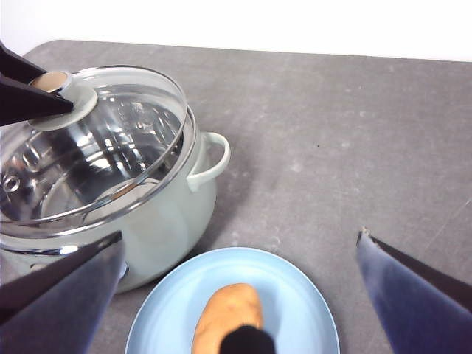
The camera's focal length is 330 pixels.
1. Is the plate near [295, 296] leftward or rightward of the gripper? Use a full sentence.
To line up with the plate near [295, 296], the gripper must shift right.
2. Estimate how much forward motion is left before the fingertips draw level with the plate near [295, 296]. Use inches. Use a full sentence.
The plate near [295, 296] lies ahead of the gripper tips, along the gripper axis, by 6.7 inches.
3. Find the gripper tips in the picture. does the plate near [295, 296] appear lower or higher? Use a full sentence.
In the picture, the plate near [295, 296] appears lower than the gripper tips.
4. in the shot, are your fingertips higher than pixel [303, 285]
Yes.
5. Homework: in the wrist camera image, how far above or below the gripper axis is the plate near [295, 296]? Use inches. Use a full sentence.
In the wrist camera image, the vertical offset of the plate near [295, 296] from the gripper's pointing line is 7.0 inches down.
